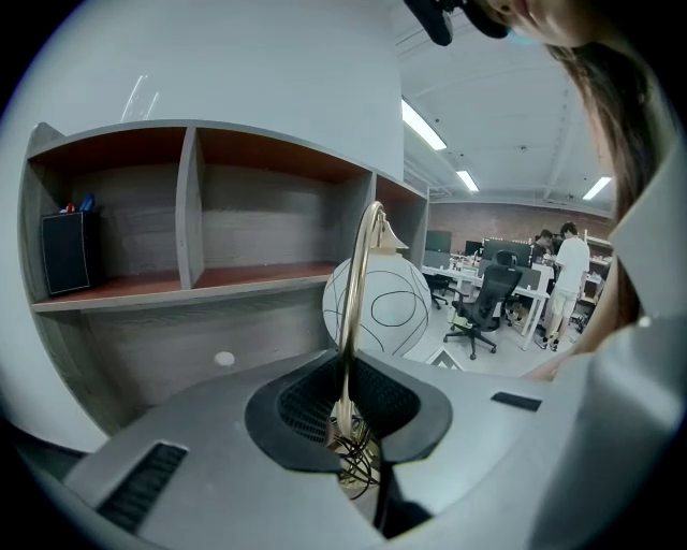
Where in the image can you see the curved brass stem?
(360,291)

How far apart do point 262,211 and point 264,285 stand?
0.565ft

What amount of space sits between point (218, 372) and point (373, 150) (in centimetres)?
73.6

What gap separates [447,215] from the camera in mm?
4355

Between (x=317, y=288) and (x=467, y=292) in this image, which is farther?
(x=467, y=292)

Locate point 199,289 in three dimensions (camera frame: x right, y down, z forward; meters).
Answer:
(-0.169, 0.020, 0.154)

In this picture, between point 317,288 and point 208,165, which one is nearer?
point 208,165

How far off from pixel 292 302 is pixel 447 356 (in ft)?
1.071

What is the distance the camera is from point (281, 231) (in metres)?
0.323

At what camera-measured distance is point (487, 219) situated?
11.662 feet

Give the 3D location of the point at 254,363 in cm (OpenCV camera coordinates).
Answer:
(-21.9, 22.8, 34.5)

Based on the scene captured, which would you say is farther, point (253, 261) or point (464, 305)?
point (464, 305)

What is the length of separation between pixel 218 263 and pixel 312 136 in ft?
1.140

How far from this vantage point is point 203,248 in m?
0.240

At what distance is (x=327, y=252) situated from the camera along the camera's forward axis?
0.398 m

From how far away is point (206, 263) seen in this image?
9.77 inches

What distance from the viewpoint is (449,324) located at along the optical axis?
1990mm

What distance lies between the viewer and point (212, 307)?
268 millimetres
